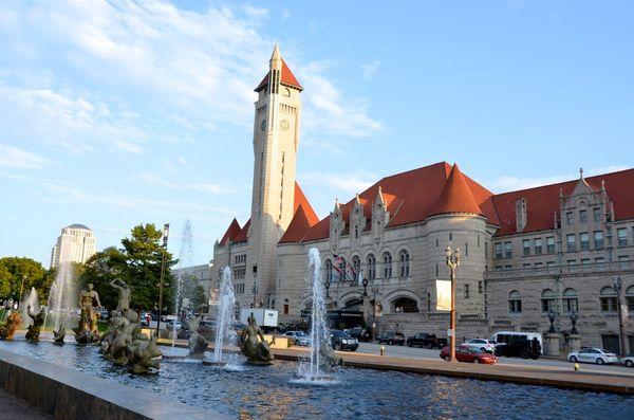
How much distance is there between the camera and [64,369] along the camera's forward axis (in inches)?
371

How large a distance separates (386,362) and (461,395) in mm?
8776

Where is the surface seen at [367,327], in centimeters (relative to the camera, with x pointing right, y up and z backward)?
(580, -1355, -6431)

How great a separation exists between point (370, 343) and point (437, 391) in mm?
39842

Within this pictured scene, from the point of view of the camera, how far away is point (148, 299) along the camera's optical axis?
5759 centimetres

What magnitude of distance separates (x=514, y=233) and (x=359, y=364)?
45.6m

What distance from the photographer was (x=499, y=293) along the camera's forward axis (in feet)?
190

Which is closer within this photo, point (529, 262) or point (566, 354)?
point (566, 354)

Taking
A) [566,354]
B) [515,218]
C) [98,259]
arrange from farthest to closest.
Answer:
[98,259] → [515,218] → [566,354]

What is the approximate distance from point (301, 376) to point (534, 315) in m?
40.8

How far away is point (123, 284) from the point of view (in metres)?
25.3

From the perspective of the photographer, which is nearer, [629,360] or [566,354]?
[629,360]

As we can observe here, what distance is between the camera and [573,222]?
58.2 meters

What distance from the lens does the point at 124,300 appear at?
81.7ft

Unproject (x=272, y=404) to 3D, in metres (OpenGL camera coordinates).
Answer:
(-1.06, -4.58, -13.12)

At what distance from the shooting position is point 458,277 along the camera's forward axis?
195 feet

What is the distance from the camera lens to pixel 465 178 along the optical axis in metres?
74.4

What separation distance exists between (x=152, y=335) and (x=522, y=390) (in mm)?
12144

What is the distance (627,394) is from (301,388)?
981cm

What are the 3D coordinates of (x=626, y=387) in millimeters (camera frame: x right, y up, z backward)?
(9355, -5373, -16844)

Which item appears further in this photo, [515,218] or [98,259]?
[98,259]

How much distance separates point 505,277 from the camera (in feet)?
189

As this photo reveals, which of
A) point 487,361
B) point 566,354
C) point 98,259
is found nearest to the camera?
point 487,361
